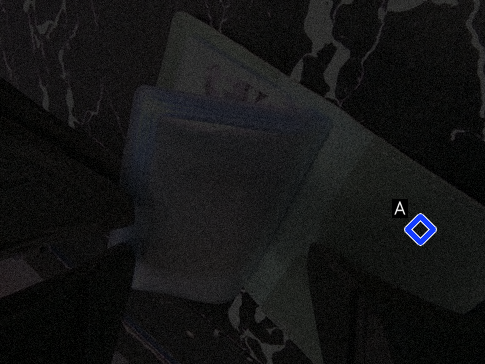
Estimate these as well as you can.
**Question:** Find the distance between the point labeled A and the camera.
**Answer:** ~4.9 inches

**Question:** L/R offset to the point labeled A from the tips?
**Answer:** 2.7 inches to the right

